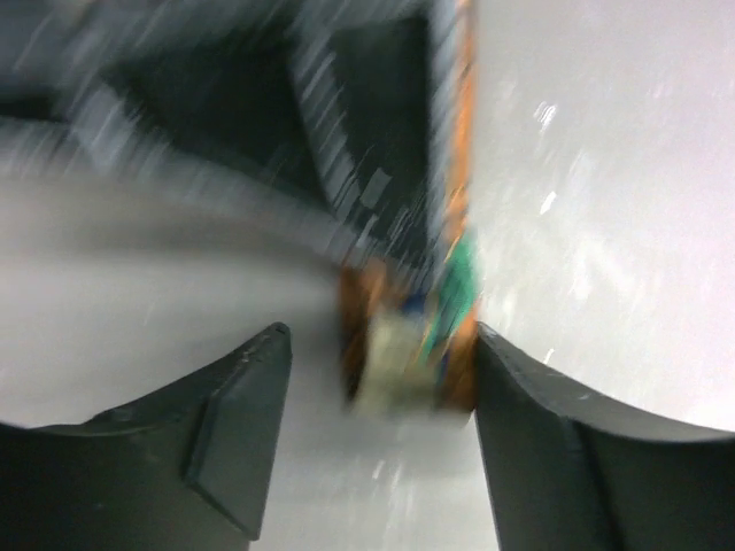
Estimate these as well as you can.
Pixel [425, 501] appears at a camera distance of 16.3 cm.
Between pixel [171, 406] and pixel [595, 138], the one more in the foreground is pixel [171, 406].
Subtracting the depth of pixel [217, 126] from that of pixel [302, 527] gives 7.4 cm.
